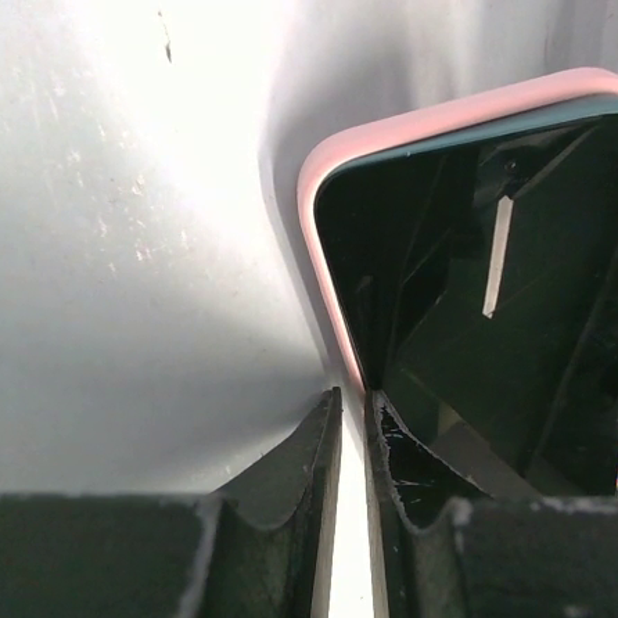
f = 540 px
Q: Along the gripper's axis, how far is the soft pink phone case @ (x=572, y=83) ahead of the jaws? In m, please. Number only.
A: 0.028
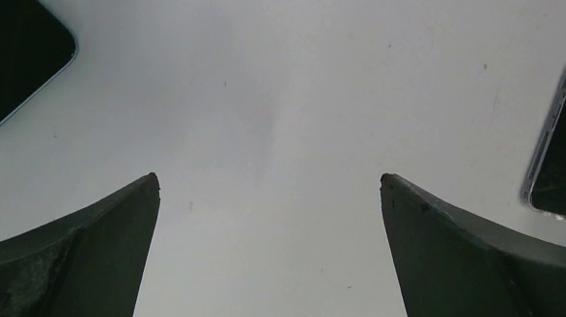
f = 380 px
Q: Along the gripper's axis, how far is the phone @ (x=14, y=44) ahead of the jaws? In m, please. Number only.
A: 0.064
